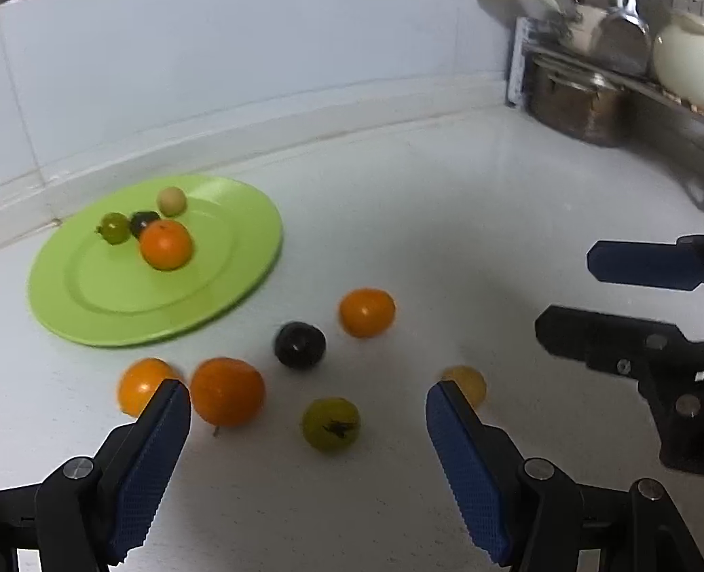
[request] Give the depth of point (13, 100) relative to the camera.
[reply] 272 millimetres
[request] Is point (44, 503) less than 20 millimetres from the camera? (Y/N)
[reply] N
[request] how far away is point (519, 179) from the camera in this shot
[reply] 441 millimetres
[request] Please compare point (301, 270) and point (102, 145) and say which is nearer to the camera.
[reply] Point (301, 270)
